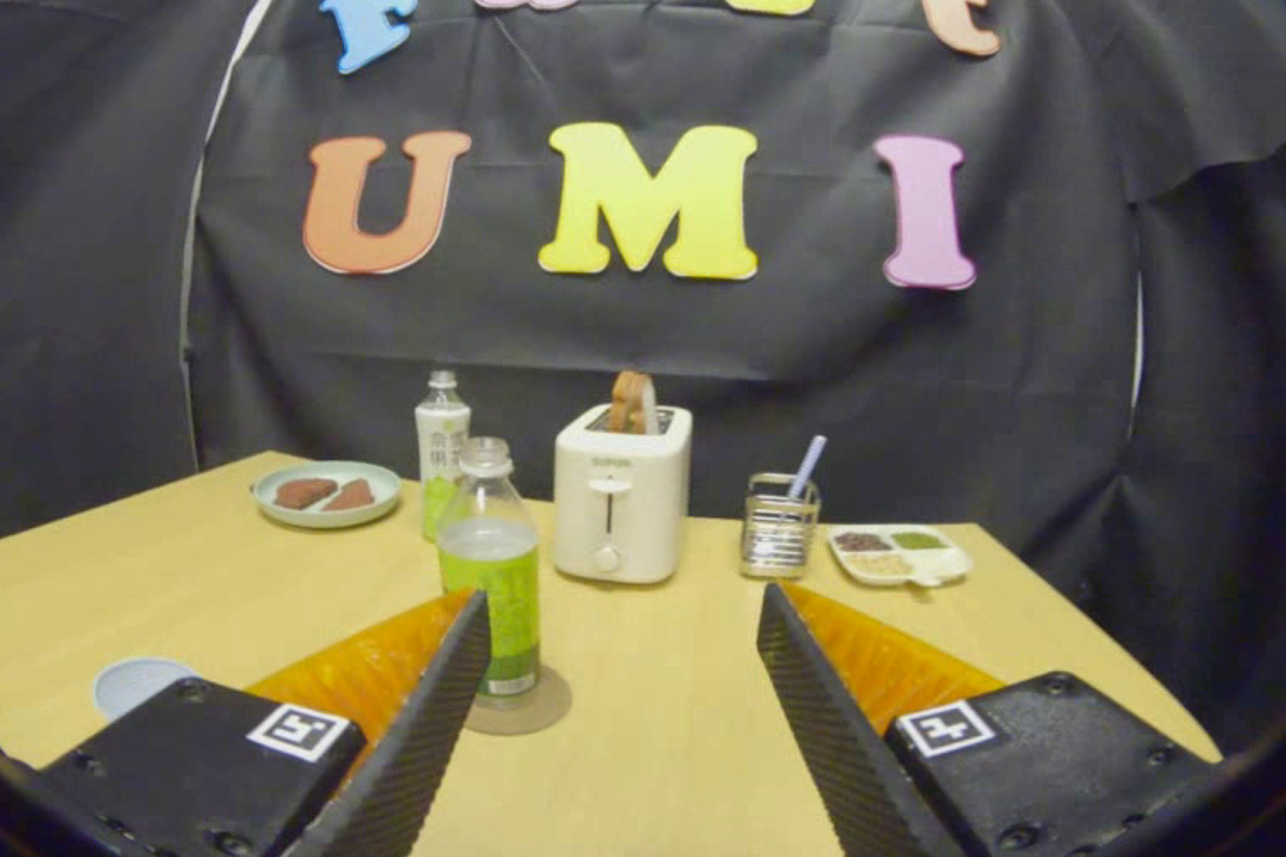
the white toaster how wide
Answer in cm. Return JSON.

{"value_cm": 13.0}

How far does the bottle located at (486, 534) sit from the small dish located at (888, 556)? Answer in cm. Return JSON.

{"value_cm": 45.2}

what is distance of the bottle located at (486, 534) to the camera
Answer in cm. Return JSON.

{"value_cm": 28.8}

